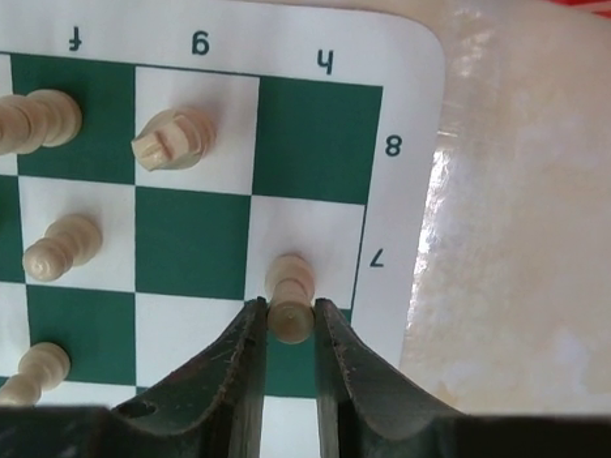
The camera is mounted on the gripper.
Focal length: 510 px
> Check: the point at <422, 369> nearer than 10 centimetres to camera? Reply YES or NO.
NO
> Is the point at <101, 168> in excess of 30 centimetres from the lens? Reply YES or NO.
NO
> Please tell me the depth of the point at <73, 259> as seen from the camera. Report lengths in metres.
0.152 metres
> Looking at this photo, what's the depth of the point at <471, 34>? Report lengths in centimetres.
15.4 centimetres
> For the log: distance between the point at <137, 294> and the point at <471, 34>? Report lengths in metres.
0.135 metres
